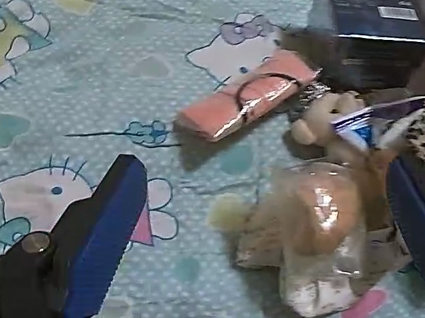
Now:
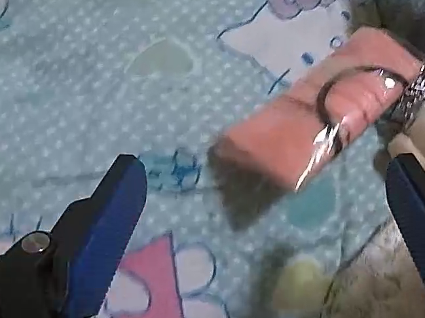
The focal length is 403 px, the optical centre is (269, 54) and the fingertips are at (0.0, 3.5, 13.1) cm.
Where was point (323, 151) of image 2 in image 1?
[234, 122]
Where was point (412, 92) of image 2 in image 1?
[308, 91]
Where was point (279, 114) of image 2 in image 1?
[215, 101]
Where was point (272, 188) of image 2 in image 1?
[210, 146]
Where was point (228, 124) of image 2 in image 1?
[186, 107]
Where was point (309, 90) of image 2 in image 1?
[234, 87]
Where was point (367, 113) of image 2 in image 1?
[267, 101]
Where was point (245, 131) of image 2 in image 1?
[195, 111]
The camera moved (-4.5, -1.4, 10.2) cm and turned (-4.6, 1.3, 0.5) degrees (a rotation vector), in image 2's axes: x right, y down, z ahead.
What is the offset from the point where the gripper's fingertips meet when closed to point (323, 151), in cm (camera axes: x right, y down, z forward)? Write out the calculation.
In image 1: (234, 122)
Lens distortion: small
Corrected for the turn = (234, 122) rotated by (4.6, -1.3, -0.5) degrees = (226, 90)
Shift in x = 226 - 323 = -97 px
Pixels from centre = 226 - 269 = -43 px
Depth = (focal length * move right - pixels from centre * move ahead) / shift = (403 * (-4.5) - (-43) * 10.2) / (-97) = (-1813.5 - (-438.6)) / (-97) = -1374.9 / (-97) = 14.2 cm
Right of the camera = (x - centre x) * depth / focal length = (323 - 269) * 14.2 / 403 = 1.9 cm
Down from the camera = (y - centre y) * depth / focal length = (151 - 54) * 14.2 / 403 = 3.4 cm
From the fingertips = (right, down, depth) - fingertips = (1.9, 3.4, 14.2) - (0.0, 3.5, 13.1) = (1.9, -0.1, 1.1) cm
Would closing now pinch that exact spot? maybe
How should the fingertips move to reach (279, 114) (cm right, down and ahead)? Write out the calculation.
In image 1: (215, 101)
Lens distortion: small
Corrected for the turn = (215, 101) rotated by (4.6, -1.3, -0.5) degrees = (206, 69)
Shift in x = 206 - 279 = -73 px
Pixels from centre = 206 - 269 = -63 px
Depth = (focal length * move right - pixels from centre * move ahead) / shift = (403 * (-4.5) - (-63) * 10.2) / (-73) = (-1813.5 - (-642.6)) / (-73) = -1170.9 / (-73) = 16.0 cm
Right of the camera = (x - centre x) * depth / focal length = (279 - 269) * 16.0 / 403 = 0.4 cm
Down from the camera = (y - centre y) * depth / focal length = (114 - 54) * 16.0 / 403 = 2.4 cm
From the fingertips = (right, down, depth) - fingertips = (0.4, 2.4, 16.0) - (0.0, 3.5, 13.1) = (0.4, -1.1, 2.9) cm
Would closing now pinch that exact spot? no
